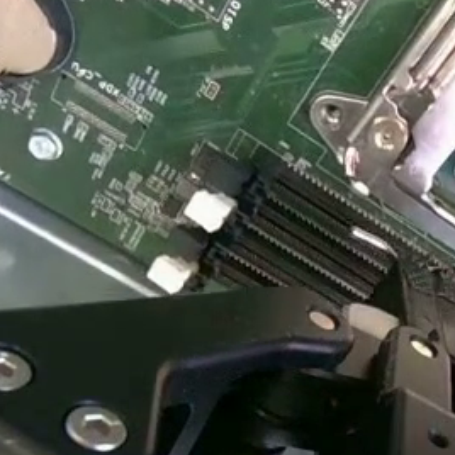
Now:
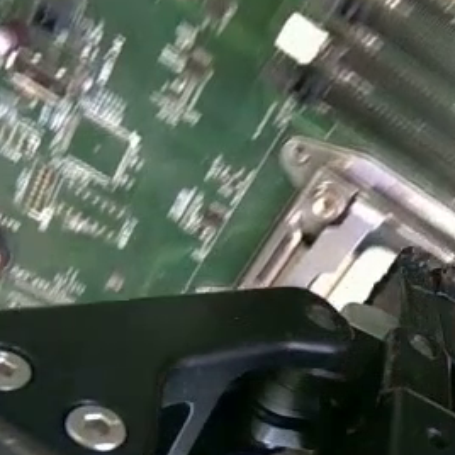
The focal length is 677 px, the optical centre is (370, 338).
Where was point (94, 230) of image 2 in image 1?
[190, 0]
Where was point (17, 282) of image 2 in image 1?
[79, 84]
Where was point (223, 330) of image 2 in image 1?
on the gripper
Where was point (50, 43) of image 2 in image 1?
out of view
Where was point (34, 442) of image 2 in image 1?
on the gripper
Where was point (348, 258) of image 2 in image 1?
out of view
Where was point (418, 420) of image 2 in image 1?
on the gripper
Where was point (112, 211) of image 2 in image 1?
out of view
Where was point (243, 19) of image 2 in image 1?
out of view
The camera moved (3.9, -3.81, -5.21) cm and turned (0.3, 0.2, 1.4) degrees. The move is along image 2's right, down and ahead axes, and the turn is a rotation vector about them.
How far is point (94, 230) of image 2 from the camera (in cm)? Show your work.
Same point in image 1: (190, 0)
Lens distortion: small
Without the rotation = (190, 0) rotated by (-0.3, -0.2, -1.4) degrees = (180, 9)
Parallax in y = 9 - 230 = -221 px
Pixels from centre = 9 - 338 = -329 px
Depth = (focal length * move down - pixels from centre * move ahead) / parallax = (677 * (-3.81) - (-329) * (-5.21)) / (-221) = (-2579.37 - 1714.09) / (-221) = -4293.46 / (-221) = 19.4 cm
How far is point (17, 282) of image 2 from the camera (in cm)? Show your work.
Same point in image 1: (79, 84)
Lens distortion: small
Without the rotation = (79, 84) rotated by (-0.3, -0.2, -1.4) degrees = (71, 95)
Parallax in y = 95 - 282 = -187 px
Pixels from centre = 95 - 338 = -243 px
Depth = (focal length * move down - pixels from centre * move ahead) / parallax = (677 * (-3.81) - (-243) * (-5.21)) / (-187) = (-2579.37 - 1266.03) / (-187) = -3845.4 / (-187) = 20.6 cm
